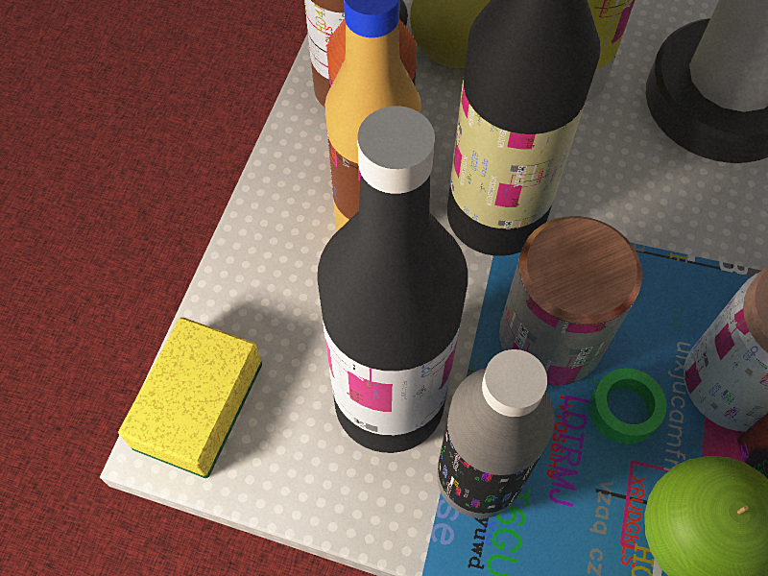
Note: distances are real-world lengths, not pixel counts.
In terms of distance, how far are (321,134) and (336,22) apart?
0.354ft

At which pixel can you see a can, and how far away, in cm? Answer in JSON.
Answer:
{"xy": [570, 295], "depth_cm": 52.5}

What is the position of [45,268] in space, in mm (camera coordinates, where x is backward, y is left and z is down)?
(-1577, 599, -35)

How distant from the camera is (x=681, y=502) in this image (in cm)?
51.4

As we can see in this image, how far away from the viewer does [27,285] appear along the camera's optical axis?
156.1 centimetres

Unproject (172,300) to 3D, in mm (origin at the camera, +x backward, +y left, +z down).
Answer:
(-1549, 368, 23)

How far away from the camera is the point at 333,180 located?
2.003ft

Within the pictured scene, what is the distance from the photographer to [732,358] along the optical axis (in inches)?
21.10

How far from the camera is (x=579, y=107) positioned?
0.527m

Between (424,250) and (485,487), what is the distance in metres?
0.171

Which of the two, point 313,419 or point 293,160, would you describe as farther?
point 293,160

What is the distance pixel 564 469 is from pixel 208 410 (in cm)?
23.7

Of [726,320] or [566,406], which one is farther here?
[566,406]

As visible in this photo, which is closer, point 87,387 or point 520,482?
point 520,482

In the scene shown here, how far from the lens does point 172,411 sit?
0.572 meters

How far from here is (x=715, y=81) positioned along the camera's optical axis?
2.197 ft

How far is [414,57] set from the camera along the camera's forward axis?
1.964ft

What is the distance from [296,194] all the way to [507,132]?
0.698ft
